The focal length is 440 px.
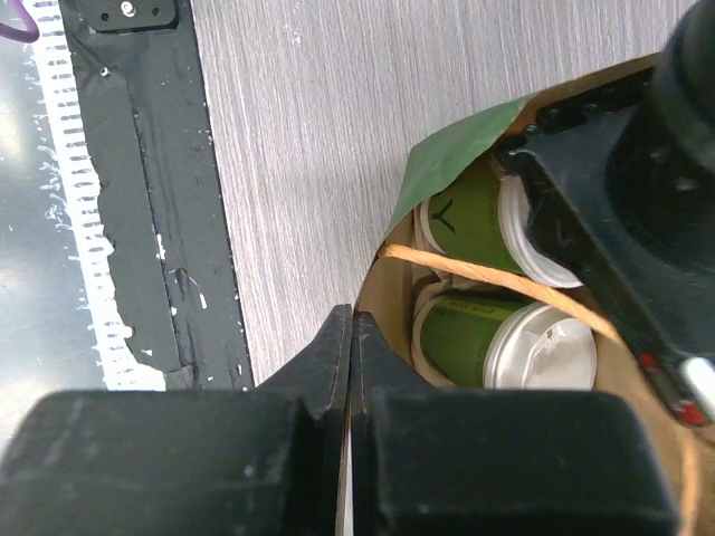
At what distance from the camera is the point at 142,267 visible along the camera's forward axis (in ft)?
1.238

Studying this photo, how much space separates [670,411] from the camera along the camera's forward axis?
11.3 cm

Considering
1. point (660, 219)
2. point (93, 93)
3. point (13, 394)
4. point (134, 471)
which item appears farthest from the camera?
point (13, 394)

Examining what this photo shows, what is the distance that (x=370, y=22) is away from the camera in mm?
369

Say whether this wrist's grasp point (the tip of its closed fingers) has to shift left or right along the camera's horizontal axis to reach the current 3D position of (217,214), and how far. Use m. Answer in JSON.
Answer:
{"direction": "left", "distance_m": 0.120}

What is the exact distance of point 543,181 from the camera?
0.434ft

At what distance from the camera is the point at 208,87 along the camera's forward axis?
365mm

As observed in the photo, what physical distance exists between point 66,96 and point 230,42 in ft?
0.464

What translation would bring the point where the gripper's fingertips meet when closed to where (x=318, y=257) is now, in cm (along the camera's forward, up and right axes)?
(24.1, 2.7, -3.3)

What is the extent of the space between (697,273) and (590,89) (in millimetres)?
69

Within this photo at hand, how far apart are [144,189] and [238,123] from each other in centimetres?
9.8

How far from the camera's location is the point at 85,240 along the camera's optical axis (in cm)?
37.1

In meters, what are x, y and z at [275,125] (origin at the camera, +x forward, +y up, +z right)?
(0.373, 0.121, -0.072)

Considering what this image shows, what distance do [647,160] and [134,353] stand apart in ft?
1.321

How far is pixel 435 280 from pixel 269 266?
0.475ft

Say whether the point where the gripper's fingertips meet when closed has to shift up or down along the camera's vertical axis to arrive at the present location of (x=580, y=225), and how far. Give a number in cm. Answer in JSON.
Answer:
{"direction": "up", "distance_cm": 3.0}

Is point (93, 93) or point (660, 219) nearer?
point (660, 219)

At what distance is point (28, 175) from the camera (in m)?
0.361

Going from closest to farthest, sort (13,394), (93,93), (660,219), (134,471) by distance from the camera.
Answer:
(134,471), (660,219), (93,93), (13,394)

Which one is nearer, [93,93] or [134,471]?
[134,471]

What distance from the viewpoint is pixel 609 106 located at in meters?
0.138

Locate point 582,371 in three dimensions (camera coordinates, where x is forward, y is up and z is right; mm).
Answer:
(294, -70, 151)

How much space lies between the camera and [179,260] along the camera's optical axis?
0.380m

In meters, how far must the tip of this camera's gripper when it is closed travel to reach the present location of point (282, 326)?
0.257

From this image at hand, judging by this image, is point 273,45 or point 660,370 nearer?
point 660,370

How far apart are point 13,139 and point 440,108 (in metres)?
0.358

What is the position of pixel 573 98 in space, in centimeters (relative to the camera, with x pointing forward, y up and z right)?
(14.3, 5.5, 7.0)
